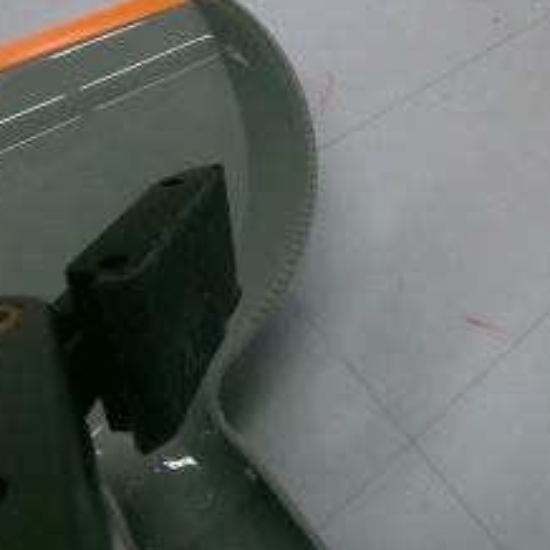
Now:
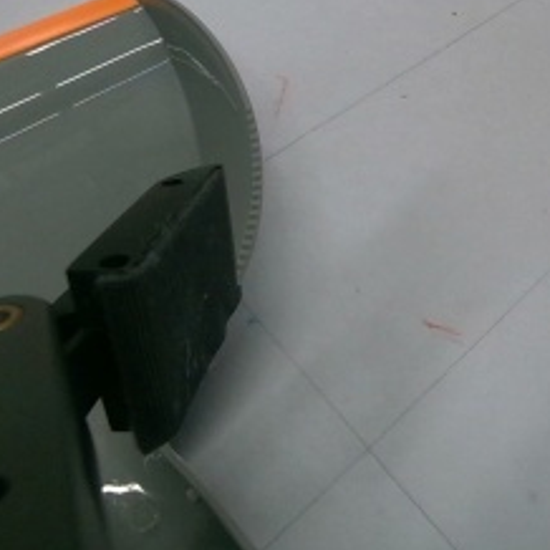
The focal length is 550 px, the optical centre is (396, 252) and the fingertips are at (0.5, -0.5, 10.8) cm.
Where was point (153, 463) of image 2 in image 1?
[209, 442]
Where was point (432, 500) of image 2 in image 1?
[475, 496]
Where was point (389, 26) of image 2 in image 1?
[432, 29]
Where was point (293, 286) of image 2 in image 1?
[338, 278]
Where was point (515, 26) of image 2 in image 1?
out of view
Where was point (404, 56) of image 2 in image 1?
[447, 59]
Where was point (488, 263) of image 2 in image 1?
[529, 263]
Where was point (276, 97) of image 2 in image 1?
[321, 94]
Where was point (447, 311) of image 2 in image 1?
[489, 308]
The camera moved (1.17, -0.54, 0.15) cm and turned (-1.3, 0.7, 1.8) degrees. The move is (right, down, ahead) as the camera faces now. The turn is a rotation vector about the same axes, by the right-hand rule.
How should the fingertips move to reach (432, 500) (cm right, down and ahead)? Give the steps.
Match in image 1: (475, 496)
Lens distortion: small
With the camera's turn undone = (475, 496) rotated by (1.3, -0.7, -1.8) degrees = (475, 478)
Parallax in x = 475 - 432 = 43 px
Pixels from centre = 475 - 396 = 79 px
Depth = (focal length × move right - pixels from centre × move ahead) / parallax = (550 × 1.17 - 79 × 0.15) / 43 = (643.5 - 11.85) / 43 = 631.65 / 43 = 14.7 cm
Right of the camera = (x - centre x) × depth / focal length = (432 - 396) × 14.7 / 550 = 1.0 cm
Down from the camera = (y - centre y) × depth / focal length = (500 - 252) × 14.7 / 550 = 6.6 cm
From the fingertips = (right, down, depth) - fingertips = (1.0, 6.6, 14.7) - (0.5, -0.5, 10.8) = (0.5, 7.1, 3.9) cm
If I closed now, would that point be between the fingertips? no
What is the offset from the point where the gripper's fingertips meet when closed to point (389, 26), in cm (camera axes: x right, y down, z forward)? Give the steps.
Match in image 1: (432, 29)
Lens distortion: small
With the camera's turn undone = (432, 29) rotated by (1.3, -0.7, -1.8) degrees = (418, 14)
Parallax in x = 418 - 389 = 29 px
Pixels from centre = 418 - 396 = 22 px
Depth = (focal length × move right - pixels from centre × move ahead) / parallax = (550 × 1.17 - 22 × 0.15) / 29 = (643.5 - 3.3) / 29 = 640.2 / 29 = 22.1 cm
Right of the camera = (x - centre x) × depth / focal length = (389 - 396) × 22.1 / 550 = -0.3 cm
Down from the camera = (y - centre y) × depth / focal length = (26 - 252) × 22.1 / 550 = -9.1 cm
From the fingertips = (right, down, depth) - fingertips = (-0.3, -9.1, 22.1) - (0.5, -0.5, 10.8) = (-0.8, -8.6, 11.3) cm
If I closed now, would that point be between the fingertips? no
